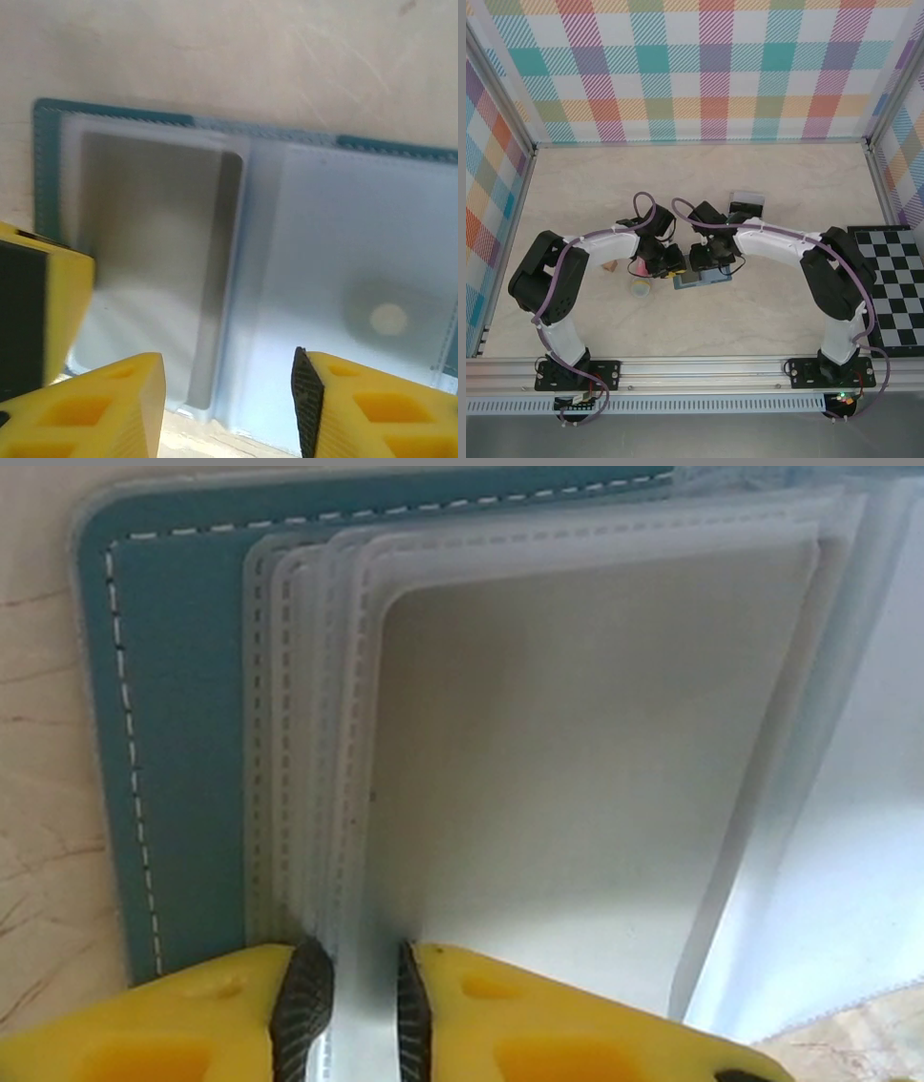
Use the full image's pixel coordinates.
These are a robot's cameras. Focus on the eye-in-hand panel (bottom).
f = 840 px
The lateral offset of the open card holder located at (177, 796) from the gripper fingertips is 16 mm to the left.
